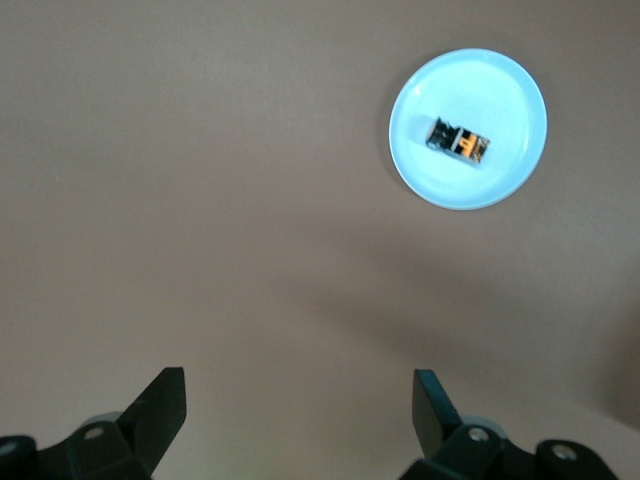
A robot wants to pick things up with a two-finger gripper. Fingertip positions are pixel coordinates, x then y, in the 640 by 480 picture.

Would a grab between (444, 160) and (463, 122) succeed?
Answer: Yes

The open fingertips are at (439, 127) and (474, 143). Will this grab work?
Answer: No

